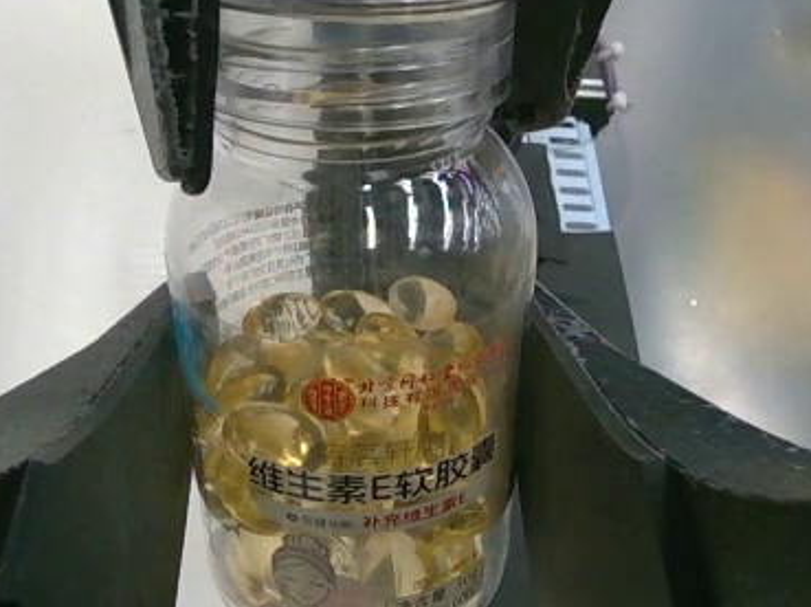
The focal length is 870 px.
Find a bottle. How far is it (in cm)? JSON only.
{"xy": [350, 262], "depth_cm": 10.5}
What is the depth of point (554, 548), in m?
0.11
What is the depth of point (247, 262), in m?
0.11
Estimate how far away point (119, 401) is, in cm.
9.3
